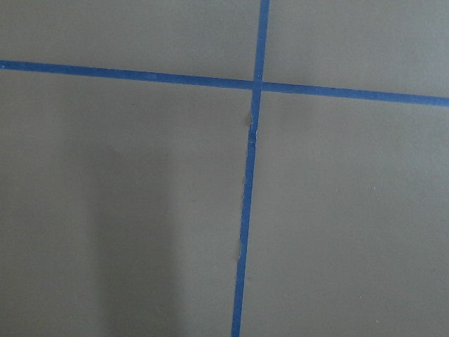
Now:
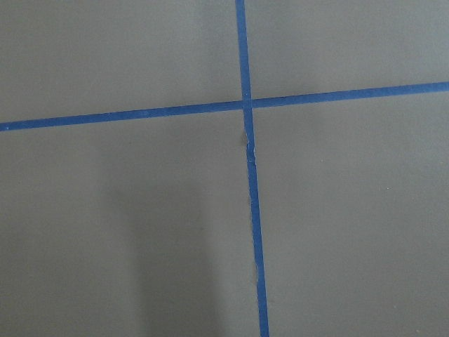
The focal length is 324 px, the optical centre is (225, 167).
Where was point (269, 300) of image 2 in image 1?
[247, 277]
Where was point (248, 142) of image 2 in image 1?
[251, 123]
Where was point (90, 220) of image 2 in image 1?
[81, 175]
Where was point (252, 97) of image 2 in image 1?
[263, 80]
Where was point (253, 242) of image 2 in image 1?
[241, 221]
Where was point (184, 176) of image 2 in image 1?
[183, 147]
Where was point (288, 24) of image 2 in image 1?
[310, 13]
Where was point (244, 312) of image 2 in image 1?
[221, 286]
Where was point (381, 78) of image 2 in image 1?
[387, 84]
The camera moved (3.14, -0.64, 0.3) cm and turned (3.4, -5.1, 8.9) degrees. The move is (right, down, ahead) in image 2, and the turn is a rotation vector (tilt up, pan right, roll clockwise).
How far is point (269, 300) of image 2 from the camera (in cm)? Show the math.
In image 1: (247, 277)
Lens distortion: small
With the camera's turn undone = (247, 277) rotated by (-3.4, 5.1, -8.9) degrees = (296, 293)
Parallax in x = 296 - 269 = 27 px
Pixels from centre = 296 - 225 = 71 px
Depth = (focal length × move right - pixels from centre × move ahead) / parallax = (324 × 3.14 - 71 × 0.3) / 27 = (1017.36 - 21.3) / 27 = 996.06 / 27 = 36.9 cm
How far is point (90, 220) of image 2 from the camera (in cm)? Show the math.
In image 1: (81, 175)
Lens distortion: small
With the camera's turn undone = (81, 175) rotated by (-3.4, 5.1, -8.9) degrees = (118, 213)
Parallax in x = 118 - 90 = 28 px
Pixels from centre = 118 - 225 = -107 px
Depth = (focal length × move right - pixels from centre × move ahead) / parallax = (324 × 3.14 - (-107) × 0.3) / 28 = (1017.36 - (-32.1)) / 28 = 1049.46 / 28 = 37.5 cm
